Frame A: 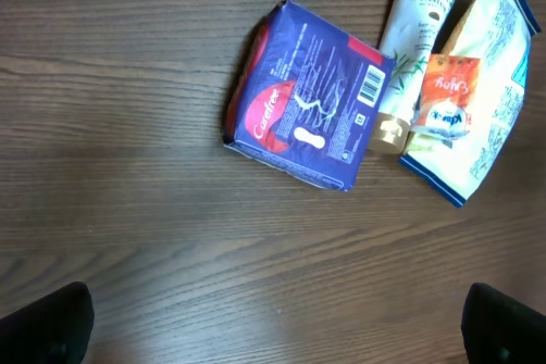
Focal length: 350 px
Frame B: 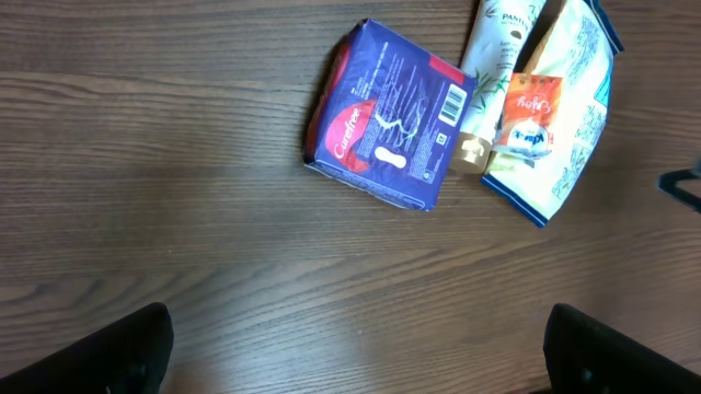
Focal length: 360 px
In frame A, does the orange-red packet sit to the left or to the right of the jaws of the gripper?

Right.

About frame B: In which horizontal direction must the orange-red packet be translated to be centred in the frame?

Left.

